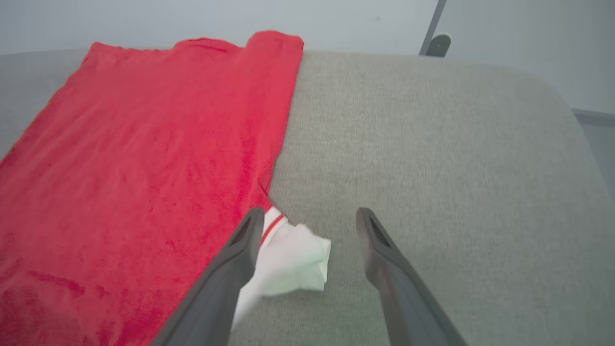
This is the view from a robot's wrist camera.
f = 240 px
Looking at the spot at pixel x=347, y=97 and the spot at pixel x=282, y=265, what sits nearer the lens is the spot at pixel x=282, y=265.
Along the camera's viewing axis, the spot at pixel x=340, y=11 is 45 centimetres out.
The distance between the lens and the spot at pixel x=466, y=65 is 32 centimetres.
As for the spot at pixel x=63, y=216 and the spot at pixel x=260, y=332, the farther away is the spot at pixel x=63, y=216.
